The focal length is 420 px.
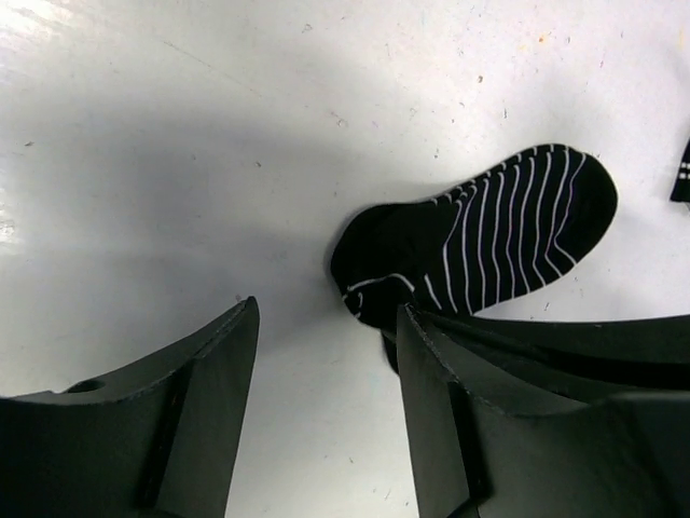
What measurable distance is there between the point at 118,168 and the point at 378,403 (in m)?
0.171

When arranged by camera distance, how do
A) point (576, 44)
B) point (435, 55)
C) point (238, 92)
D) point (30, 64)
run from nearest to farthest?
point (30, 64)
point (238, 92)
point (435, 55)
point (576, 44)

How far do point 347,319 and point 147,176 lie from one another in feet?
0.347

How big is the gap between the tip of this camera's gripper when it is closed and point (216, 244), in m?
0.046

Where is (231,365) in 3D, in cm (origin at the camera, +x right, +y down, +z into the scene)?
(-3.1, 2.8, 11.6)

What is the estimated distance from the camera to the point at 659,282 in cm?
38.9

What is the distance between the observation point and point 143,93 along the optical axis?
0.123 metres

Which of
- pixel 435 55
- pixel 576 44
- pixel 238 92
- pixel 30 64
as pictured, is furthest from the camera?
pixel 576 44

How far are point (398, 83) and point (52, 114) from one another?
12.0cm

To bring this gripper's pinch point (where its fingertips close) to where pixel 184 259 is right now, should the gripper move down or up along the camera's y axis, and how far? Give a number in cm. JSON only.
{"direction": "up", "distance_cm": 1.8}

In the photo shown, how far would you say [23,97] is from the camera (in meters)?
0.110

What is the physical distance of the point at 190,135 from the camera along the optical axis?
0.134m

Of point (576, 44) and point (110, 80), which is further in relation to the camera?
point (576, 44)

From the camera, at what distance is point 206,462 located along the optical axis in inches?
3.80

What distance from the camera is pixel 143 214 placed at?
13.5cm

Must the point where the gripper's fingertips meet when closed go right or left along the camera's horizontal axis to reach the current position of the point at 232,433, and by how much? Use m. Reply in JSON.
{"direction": "left", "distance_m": 0.025}

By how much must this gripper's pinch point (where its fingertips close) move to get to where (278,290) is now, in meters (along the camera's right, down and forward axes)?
(-0.020, -0.006, 0.022)

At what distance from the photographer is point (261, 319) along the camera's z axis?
0.171 meters

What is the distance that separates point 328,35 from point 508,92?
10.1 centimetres

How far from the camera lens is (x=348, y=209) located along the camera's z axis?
17.6 centimetres

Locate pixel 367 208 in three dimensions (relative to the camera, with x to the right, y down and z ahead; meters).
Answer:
(0.010, -0.023, 0.181)

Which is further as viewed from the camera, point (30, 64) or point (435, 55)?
point (435, 55)

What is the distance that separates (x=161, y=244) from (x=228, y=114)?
0.048 meters

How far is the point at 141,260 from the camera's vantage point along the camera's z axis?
0.456 feet

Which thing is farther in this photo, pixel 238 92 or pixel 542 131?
pixel 542 131

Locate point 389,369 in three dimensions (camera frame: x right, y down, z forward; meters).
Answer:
(0.025, 0.057, 0.224)

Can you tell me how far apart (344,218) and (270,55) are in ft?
0.221
